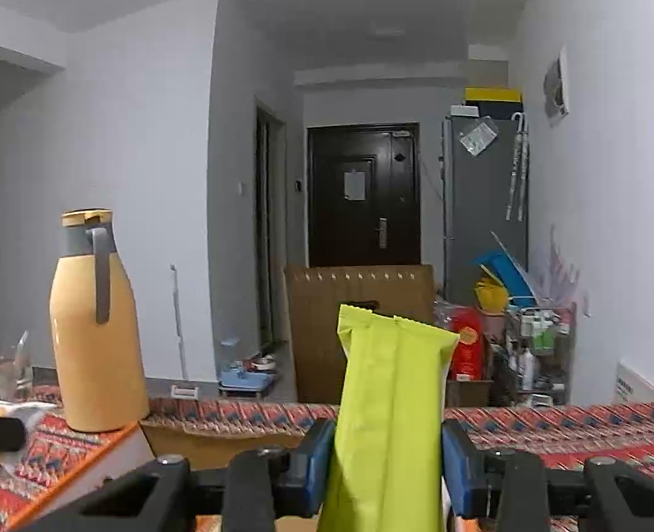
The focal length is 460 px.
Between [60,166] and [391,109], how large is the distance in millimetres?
3154

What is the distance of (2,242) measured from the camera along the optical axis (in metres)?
3.121

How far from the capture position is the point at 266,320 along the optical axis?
3798 mm

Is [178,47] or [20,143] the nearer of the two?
[178,47]

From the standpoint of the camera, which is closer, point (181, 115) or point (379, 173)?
point (181, 115)

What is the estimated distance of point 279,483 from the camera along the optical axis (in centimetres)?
9.0

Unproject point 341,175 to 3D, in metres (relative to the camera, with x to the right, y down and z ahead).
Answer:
(0.142, -0.940, 4.778)

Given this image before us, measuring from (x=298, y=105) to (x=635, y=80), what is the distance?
3875 millimetres

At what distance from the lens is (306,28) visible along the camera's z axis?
350.5 centimetres

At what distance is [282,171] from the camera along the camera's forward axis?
414.9 cm

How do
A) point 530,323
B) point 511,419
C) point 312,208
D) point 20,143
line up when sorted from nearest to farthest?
point 511,419, point 530,323, point 20,143, point 312,208

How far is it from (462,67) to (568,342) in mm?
3256

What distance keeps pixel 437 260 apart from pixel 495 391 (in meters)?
2.793

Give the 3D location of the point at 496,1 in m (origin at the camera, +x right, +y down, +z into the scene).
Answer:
(1.049, -1.804, 2.589)

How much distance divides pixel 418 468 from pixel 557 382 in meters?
2.052

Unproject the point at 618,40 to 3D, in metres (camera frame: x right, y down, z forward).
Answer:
(0.924, -0.791, 1.187)

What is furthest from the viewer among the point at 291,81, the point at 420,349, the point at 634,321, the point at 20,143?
the point at 291,81

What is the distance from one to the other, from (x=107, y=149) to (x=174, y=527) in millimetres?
3269

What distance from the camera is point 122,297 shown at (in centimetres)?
60.0

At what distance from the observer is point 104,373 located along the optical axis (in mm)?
572

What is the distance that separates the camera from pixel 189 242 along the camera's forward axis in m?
2.781

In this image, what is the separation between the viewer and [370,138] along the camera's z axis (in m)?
4.673

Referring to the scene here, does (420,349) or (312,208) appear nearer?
(420,349)
